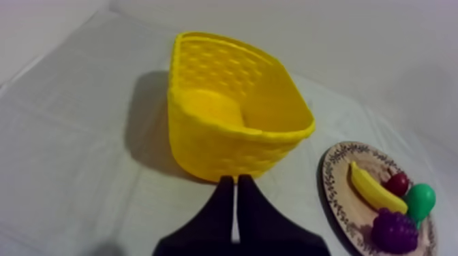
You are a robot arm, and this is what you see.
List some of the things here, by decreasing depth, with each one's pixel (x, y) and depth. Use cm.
1. yellow plastic basket: [234, 108], 49.2 cm
2. red toy fruit: [398, 184], 44.0 cm
3. yellow toy banana: [367, 186], 41.9 cm
4. green toy fruit: [420, 199], 41.5 cm
5. patterned plate: [354, 215], 38.8 cm
6. purple toy grapes: [392, 233], 31.6 cm

